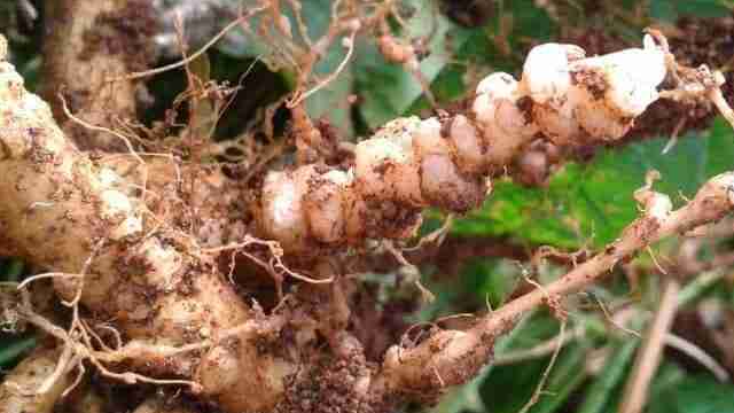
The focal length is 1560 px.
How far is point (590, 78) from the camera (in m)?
0.287
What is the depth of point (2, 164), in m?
0.300
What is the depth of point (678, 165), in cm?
41.1
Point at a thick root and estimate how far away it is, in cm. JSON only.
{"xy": [461, 149], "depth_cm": 30.0}
